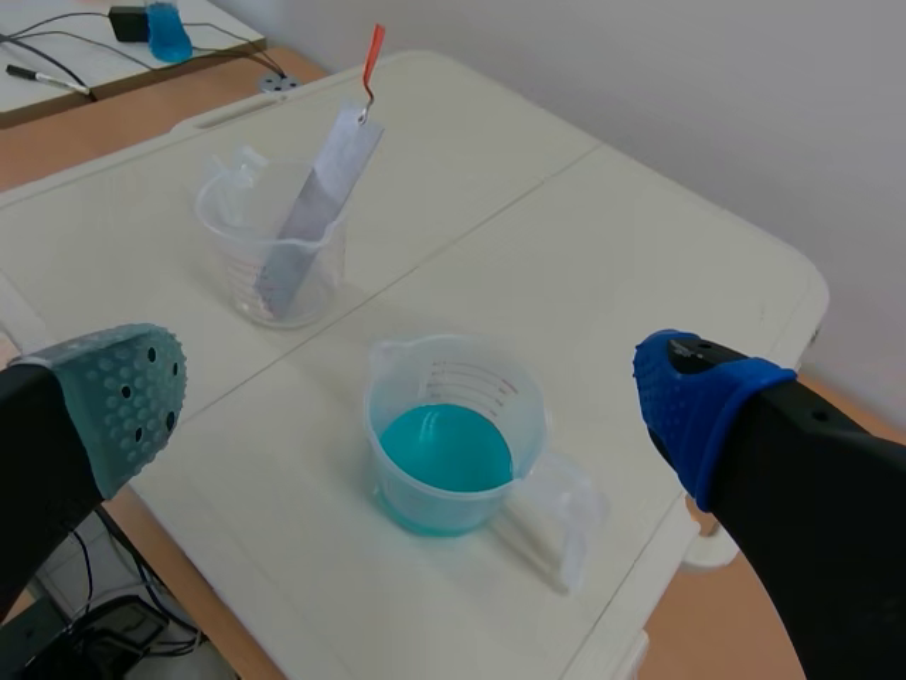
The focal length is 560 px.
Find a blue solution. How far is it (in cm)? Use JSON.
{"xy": [167, 38], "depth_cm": 94.9}
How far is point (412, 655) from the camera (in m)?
0.286
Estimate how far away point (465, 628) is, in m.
0.298
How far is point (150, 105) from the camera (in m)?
0.895
